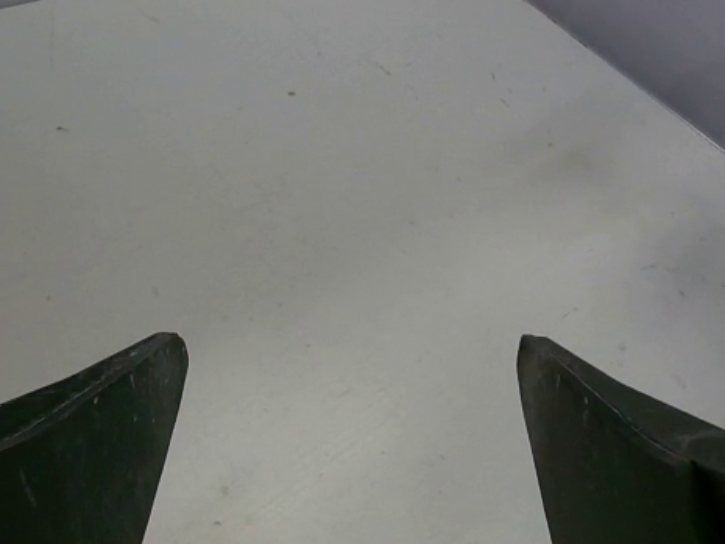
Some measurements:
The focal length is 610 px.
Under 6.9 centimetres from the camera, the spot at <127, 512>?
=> no
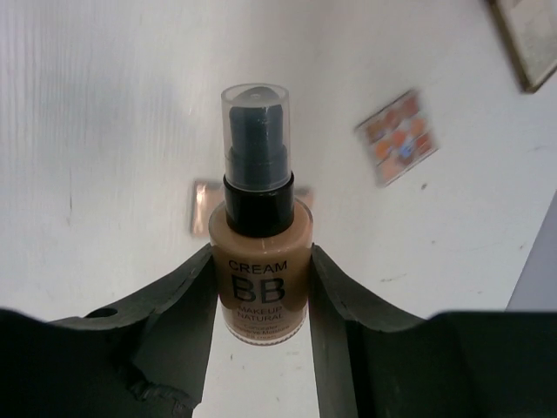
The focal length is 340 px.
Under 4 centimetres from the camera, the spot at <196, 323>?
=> no
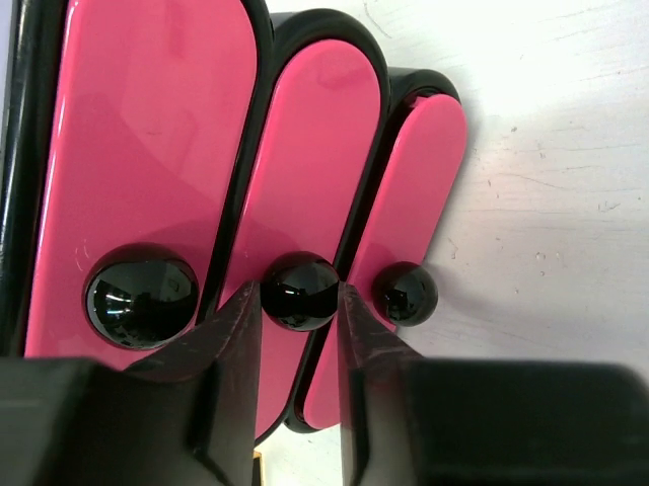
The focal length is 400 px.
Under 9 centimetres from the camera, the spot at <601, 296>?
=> no
